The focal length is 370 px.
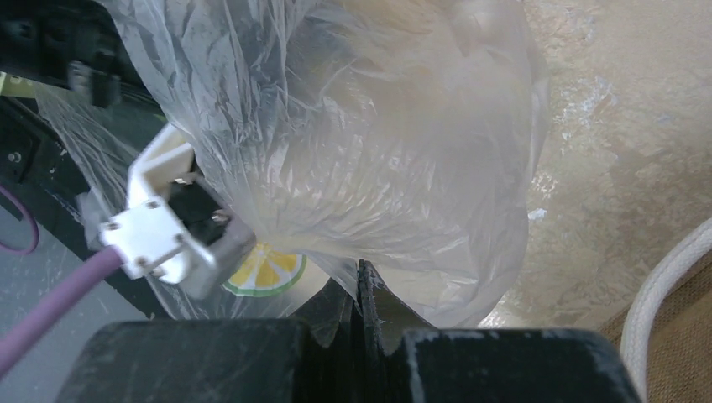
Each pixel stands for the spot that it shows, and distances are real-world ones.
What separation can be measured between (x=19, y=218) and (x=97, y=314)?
172 millimetres

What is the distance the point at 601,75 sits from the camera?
292mm

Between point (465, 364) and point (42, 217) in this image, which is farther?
point (42, 217)

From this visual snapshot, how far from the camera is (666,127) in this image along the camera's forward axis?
11.21 inches

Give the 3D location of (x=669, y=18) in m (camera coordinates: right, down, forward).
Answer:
(0.234, -0.144, 0.276)

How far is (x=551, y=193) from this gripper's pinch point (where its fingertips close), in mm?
237

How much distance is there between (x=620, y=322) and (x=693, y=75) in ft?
0.675

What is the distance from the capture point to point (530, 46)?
11.91 inches

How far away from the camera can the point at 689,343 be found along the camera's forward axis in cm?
21.4

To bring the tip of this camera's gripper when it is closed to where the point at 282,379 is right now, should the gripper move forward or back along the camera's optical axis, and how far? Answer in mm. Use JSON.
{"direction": "back", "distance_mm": 117}

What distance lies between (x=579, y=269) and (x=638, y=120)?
0.428 ft

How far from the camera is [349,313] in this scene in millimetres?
90

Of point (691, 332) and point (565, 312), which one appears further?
point (565, 312)

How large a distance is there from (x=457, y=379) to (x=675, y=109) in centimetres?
35.7

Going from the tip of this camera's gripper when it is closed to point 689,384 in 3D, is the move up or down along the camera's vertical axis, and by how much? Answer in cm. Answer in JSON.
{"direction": "down", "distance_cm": 6.9}

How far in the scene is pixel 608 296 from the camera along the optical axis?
0.311 m

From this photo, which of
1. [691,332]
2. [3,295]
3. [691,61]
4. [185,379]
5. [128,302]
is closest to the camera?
[185,379]

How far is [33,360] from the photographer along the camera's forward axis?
1.675ft

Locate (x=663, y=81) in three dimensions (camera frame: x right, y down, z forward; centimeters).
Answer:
(23.5, -9.8, 28.1)

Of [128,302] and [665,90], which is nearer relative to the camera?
[665,90]

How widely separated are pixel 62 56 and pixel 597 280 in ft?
1.285

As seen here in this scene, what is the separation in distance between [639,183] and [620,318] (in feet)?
0.381

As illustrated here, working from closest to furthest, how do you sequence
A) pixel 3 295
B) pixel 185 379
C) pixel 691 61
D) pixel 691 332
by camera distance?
pixel 185 379 → pixel 691 332 → pixel 691 61 → pixel 3 295

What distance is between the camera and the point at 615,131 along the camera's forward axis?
0.966 feet

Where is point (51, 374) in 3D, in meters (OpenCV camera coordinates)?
(-0.436, 0.234, 0.504)

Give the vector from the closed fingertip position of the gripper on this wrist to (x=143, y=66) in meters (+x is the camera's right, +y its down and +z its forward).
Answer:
(-0.097, -0.089, 0.015)

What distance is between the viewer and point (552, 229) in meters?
0.317
